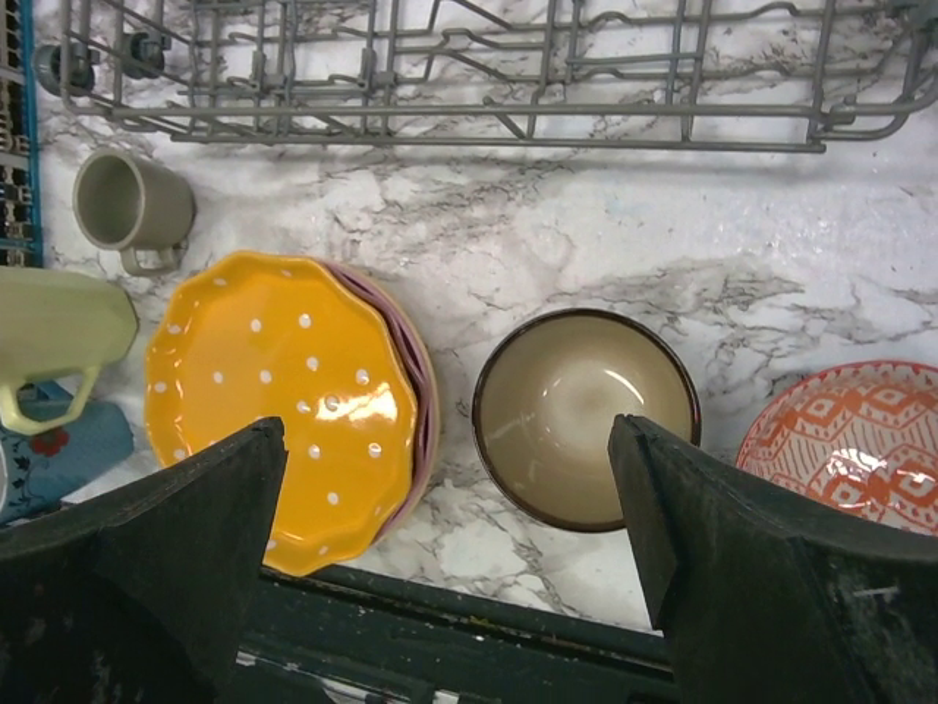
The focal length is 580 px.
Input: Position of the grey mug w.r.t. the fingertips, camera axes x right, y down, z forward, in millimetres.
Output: (-254, -135, 268)
